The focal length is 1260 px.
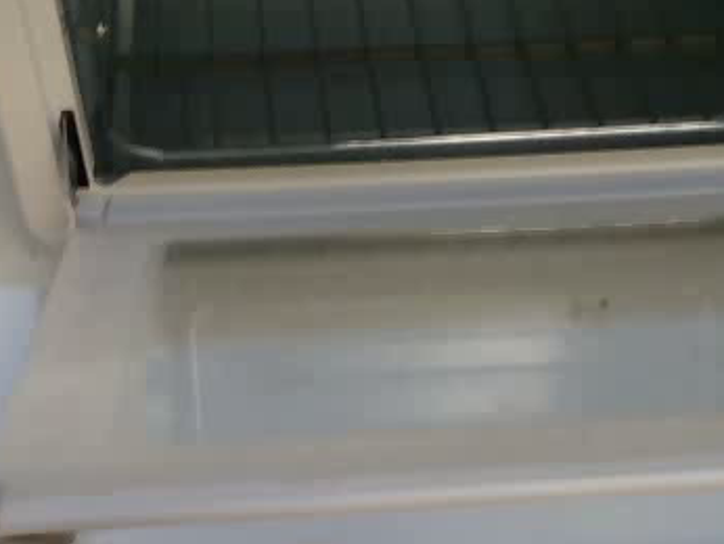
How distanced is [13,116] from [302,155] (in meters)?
0.110

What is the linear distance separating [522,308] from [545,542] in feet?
0.361

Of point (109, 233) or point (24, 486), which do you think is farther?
point (109, 233)

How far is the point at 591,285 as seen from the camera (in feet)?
1.720

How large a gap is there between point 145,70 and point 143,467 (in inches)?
11.97

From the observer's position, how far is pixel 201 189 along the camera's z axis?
483mm

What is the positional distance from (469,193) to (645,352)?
96mm

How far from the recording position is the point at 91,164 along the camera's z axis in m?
0.490

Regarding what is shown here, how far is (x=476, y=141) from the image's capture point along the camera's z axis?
511 mm

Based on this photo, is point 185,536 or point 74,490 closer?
point 74,490

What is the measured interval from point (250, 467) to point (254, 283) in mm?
244

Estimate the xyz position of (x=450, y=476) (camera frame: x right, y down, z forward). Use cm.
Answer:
(2.0, 4.7, 28.6)

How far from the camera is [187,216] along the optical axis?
476mm

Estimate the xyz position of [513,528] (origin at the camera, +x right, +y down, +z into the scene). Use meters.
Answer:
(0.054, 0.092, 0.445)

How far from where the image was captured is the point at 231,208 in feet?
1.564

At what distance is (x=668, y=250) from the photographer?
0.539 meters

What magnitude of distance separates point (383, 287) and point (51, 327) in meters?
0.175

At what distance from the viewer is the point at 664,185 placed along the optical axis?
1.603 ft

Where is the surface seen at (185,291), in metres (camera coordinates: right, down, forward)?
(-0.074, 0.008, 0.528)

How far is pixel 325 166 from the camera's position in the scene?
50.2cm
